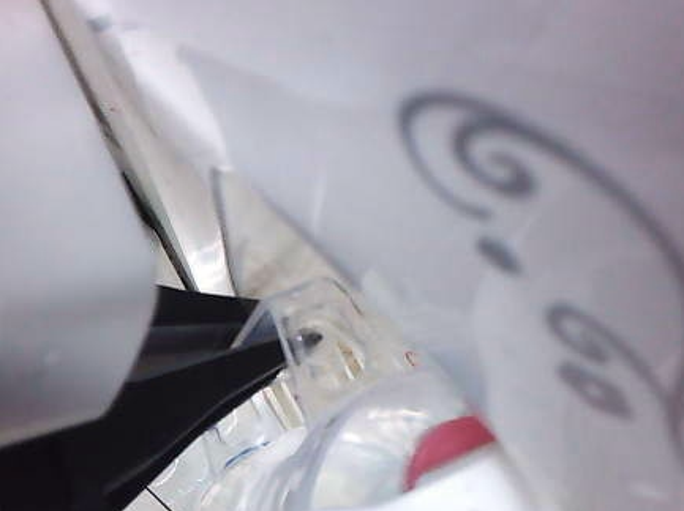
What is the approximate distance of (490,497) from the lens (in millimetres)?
94

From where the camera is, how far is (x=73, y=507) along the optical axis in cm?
12.4

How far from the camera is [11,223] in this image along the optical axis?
61 millimetres

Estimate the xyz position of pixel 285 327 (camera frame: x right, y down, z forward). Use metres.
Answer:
(-0.014, 0.018, 0.181)

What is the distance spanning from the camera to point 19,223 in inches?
2.43

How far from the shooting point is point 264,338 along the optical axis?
6.97 inches

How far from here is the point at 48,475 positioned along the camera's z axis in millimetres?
123

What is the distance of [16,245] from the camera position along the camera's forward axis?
6.1 cm

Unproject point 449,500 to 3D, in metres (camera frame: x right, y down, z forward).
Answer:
(0.014, 0.032, 0.093)

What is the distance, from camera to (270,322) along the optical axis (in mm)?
180

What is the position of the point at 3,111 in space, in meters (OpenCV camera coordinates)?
(-0.031, -0.013, 0.065)

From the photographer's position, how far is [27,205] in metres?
0.06
